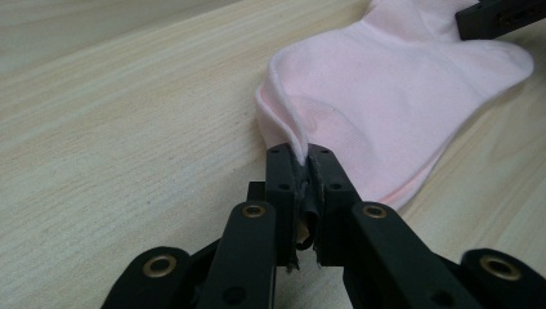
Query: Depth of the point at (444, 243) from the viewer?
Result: 11.4 cm
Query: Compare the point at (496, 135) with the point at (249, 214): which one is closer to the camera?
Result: the point at (249, 214)
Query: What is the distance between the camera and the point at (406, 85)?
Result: 14.1 cm
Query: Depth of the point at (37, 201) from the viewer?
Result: 9.6 cm
